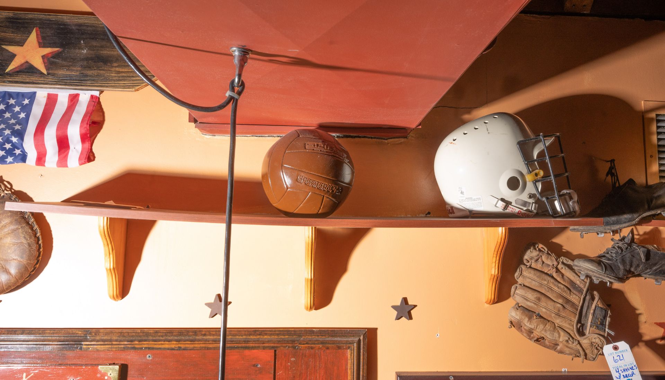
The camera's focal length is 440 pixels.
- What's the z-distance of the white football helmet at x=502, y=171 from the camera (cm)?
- 102.4 cm or so.
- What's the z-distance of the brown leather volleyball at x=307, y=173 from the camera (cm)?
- 93.7 cm or so.
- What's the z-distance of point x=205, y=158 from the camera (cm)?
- 124.0 cm or so.
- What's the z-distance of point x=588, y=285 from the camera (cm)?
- 118.5 cm or so.
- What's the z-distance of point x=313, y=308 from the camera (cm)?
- 120.6 cm or so.
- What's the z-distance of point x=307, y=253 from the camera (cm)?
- 117.2 cm or so.
